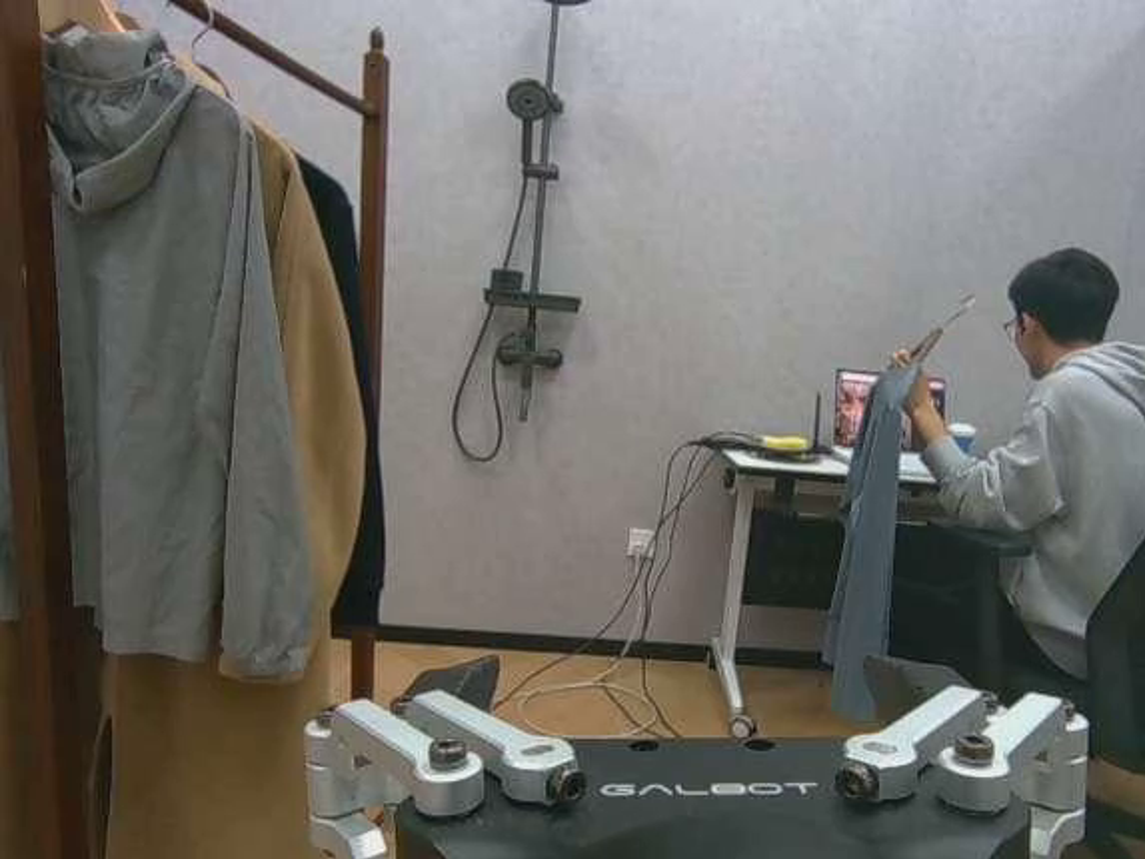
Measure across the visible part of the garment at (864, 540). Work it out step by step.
Real size: about 9.3 cm
Endpoints: (845, 538), (894, 544)
Size in the image = sqrt((894 - 845)^2 + (544 - 538)^2) = 49 px
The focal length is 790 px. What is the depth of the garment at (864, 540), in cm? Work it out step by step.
Distance from the camera = focal length * real size / size in the image = 790 * 9.3 / 49 = 149.9 cm
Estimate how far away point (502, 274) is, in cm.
223.4
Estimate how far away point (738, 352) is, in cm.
243.5
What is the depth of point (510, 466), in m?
2.456
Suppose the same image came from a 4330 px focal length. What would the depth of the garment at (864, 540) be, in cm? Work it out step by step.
Distance from the camera = focal length * real size / size in the image = 4330 * 9.3 / 49 = 821.8 cm
